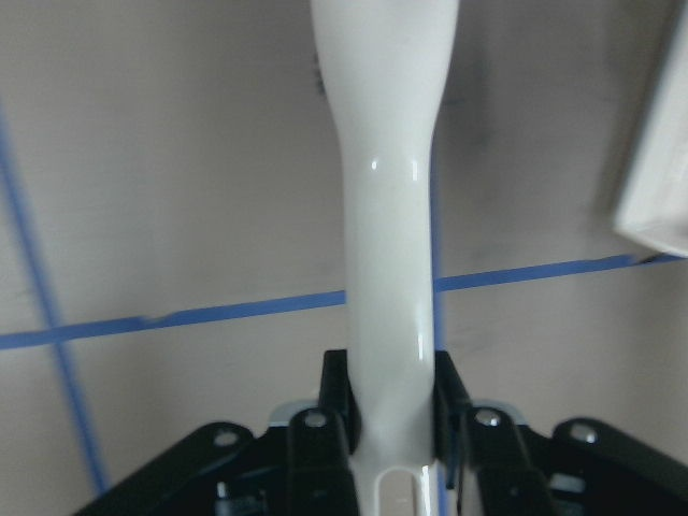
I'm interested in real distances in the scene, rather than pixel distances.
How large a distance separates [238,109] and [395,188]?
18.1 centimetres

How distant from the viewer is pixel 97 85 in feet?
0.871

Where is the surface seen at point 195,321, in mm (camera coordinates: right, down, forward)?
(-98, 41, 313)

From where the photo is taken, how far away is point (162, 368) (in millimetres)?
317

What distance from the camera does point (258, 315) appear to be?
32.1 cm

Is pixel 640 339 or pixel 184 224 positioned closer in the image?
pixel 184 224

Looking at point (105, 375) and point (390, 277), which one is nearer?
point (390, 277)

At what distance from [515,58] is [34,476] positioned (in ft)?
1.315

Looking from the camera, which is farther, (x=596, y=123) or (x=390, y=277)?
(x=596, y=123)

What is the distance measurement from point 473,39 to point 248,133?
0.146 metres

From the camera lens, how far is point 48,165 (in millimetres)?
270

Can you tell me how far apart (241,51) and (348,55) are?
16.7 centimetres

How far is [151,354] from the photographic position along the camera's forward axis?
1.026ft

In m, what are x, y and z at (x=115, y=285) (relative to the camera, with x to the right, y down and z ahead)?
(-0.140, 0.017, 0.297)

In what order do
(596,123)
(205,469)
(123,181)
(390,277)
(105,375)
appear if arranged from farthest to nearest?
(596,123) → (105,375) → (123,181) → (390,277) → (205,469)

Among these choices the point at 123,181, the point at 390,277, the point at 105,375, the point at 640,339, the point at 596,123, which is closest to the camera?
the point at 390,277

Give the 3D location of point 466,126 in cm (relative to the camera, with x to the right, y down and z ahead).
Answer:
(7.1, -8.2, 31.5)

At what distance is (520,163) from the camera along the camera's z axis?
33.0 centimetres

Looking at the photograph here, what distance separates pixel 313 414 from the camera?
0.111m

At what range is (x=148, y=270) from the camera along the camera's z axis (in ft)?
0.979

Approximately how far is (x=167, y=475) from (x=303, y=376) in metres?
0.251

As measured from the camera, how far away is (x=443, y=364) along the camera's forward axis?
0.469 feet

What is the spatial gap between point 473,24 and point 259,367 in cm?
25.2
